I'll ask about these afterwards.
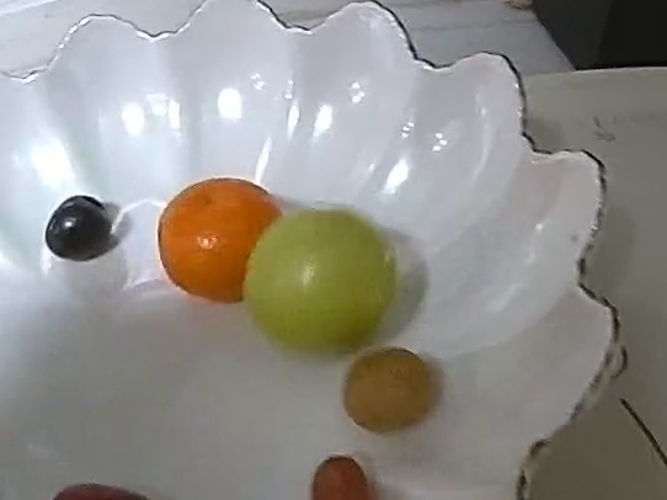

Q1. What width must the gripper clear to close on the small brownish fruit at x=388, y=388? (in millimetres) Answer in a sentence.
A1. To fit around the small brownish fruit at x=388, y=388, the fingers should spread 29 millimetres.

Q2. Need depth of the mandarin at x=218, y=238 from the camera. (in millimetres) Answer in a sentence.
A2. The picture puts the mandarin at x=218, y=238 at a depth of 255 millimetres.

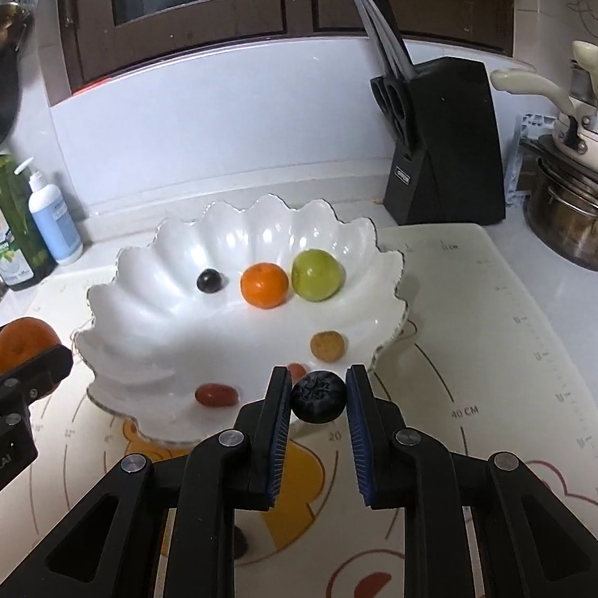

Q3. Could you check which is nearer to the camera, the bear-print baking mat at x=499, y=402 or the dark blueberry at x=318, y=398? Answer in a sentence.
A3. In this photo, of the bear-print baking mat at x=499, y=402 and the dark blueberry at x=318, y=398, the one closer to the camera is the dark blueberry.

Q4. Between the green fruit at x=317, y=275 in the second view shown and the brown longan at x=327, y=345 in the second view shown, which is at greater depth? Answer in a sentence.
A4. Comparing the green fruit at x=317, y=275 in the second view shown with the brown longan at x=327, y=345 in the second view shown, the object at greater depth is the green fruit.

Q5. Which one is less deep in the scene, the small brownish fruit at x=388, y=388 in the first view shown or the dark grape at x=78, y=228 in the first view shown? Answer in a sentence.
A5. Between the small brownish fruit at x=388, y=388 in the first view shown and the dark grape at x=78, y=228 in the first view shown, the lens is nearest to the small brownish fruit.

